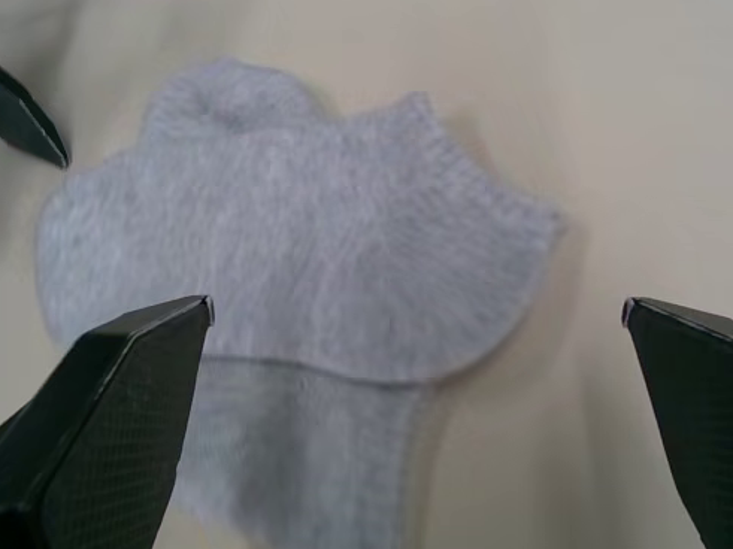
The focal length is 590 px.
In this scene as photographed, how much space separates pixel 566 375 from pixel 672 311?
0.056 m

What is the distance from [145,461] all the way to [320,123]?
14.1 centimetres

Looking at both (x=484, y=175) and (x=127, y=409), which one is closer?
(x=127, y=409)

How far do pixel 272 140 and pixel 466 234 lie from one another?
0.075 m

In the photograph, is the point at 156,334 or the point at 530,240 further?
the point at 530,240

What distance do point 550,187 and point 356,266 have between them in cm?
6.0

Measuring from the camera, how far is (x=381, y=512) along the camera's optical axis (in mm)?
146

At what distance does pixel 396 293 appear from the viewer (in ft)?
0.536

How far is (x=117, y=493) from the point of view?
69 mm

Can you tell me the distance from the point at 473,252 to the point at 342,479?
0.069 m

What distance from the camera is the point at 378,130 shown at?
7.31 inches

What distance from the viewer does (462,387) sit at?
0.495ft

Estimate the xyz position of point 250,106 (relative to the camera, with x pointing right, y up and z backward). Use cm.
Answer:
(-4.1, 6.0, -20.9)

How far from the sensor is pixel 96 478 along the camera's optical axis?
2.53 inches

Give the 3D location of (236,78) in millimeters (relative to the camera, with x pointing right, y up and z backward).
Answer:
(-49, 74, -220)

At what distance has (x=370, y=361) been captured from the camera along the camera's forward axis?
16.0 centimetres

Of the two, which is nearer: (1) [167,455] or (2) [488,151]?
(1) [167,455]

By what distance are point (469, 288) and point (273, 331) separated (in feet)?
0.188

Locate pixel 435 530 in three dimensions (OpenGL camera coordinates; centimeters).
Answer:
(1.6, -6.1, -14.0)

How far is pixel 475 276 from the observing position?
15.9 cm

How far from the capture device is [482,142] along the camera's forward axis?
179mm
